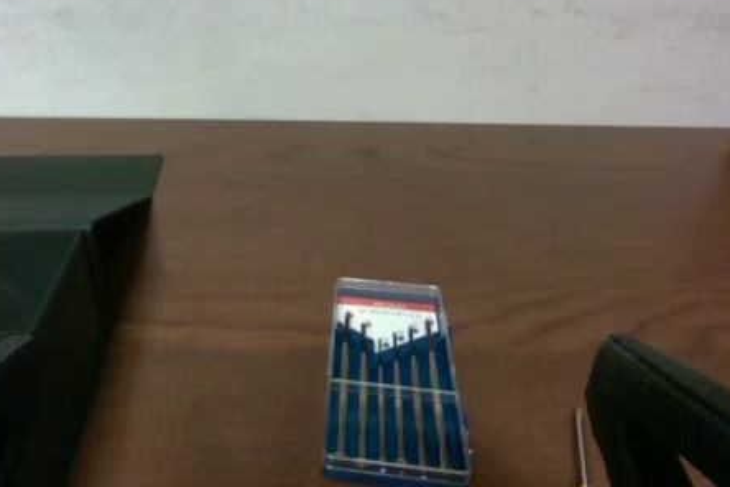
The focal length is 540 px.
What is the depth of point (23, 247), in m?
0.285
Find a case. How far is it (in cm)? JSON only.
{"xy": [398, 422], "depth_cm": 26.7}
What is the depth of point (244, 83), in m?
0.577
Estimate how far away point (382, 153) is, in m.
0.553
